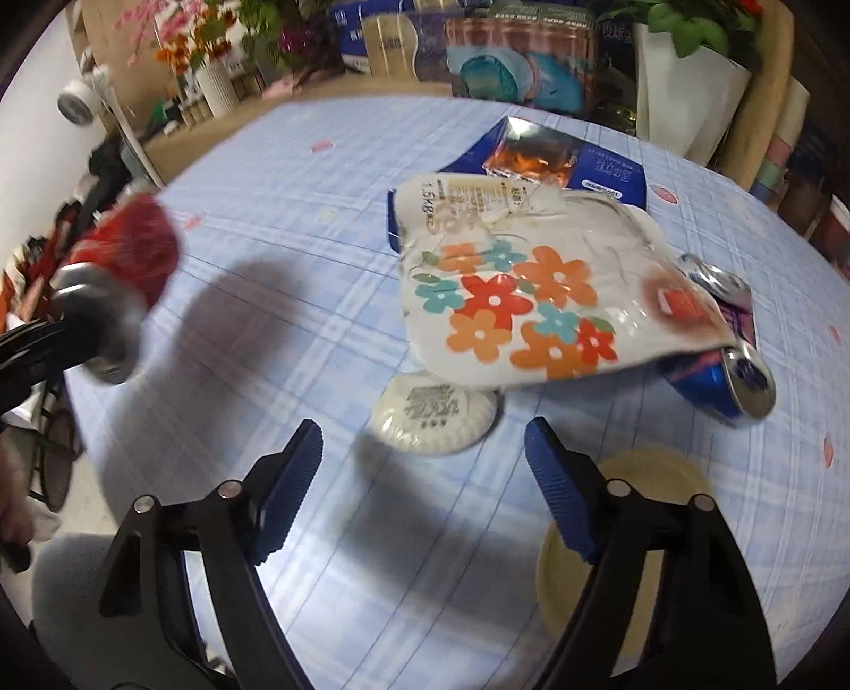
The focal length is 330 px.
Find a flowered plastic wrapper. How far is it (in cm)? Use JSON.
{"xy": [509, 302], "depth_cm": 11.1}
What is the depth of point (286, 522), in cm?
7.4
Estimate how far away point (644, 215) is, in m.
0.160
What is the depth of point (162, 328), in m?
0.190
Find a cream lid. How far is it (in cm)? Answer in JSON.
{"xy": [657, 471], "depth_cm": 10.7}
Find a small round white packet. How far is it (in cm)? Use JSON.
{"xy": [433, 419], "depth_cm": 12.9}
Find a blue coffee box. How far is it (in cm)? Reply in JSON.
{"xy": [584, 158], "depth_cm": 18.6}
